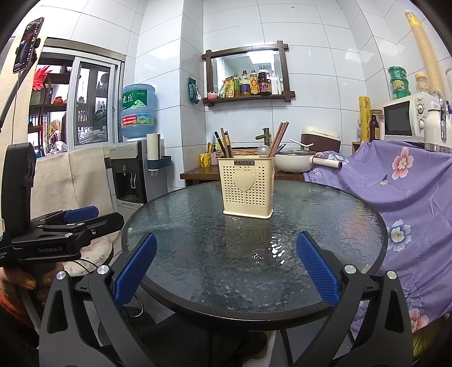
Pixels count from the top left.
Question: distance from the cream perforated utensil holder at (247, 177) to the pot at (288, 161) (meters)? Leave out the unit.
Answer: 0.609

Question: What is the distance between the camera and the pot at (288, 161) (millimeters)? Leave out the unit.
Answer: 945

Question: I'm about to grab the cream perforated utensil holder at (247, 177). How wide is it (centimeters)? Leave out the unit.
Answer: 13.6

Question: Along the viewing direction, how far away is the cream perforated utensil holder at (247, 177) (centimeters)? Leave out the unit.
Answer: 42.7

